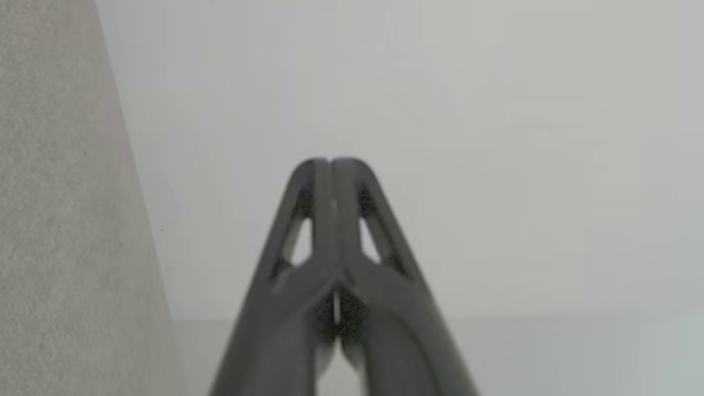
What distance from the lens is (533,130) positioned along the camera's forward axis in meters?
0.720

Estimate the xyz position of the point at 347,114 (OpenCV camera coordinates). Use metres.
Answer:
(-0.005, -0.090, 0.701)

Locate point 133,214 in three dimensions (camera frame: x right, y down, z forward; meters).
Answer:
(-0.156, 0.011, 0.471)

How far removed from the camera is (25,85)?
28.9 centimetres

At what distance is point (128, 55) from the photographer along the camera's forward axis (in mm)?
641

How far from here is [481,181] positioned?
77.1cm

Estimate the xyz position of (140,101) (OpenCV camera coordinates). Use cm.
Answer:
(-22.6, -10.2, 68.1)

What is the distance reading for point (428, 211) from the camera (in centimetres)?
80.5

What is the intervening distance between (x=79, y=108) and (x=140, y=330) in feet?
0.612

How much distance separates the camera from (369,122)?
2.327 feet

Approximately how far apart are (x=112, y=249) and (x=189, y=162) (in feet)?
1.127

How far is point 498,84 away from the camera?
2.215ft

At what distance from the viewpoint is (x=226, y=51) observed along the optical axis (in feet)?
2.106

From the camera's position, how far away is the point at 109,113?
0.421 m

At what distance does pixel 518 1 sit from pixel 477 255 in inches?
14.25
